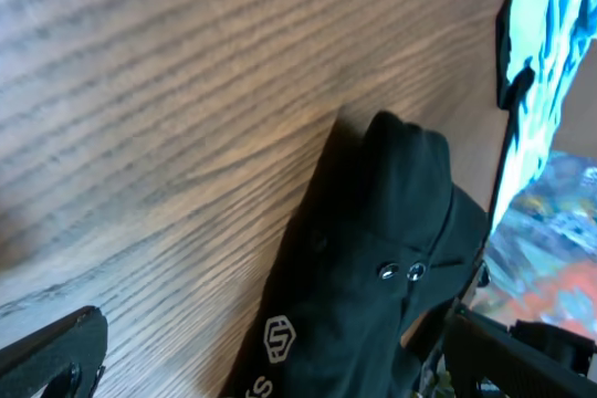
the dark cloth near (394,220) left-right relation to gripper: Right.
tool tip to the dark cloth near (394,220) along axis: 8.4 cm.
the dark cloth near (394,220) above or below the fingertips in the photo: Above.
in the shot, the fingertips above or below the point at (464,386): Above.
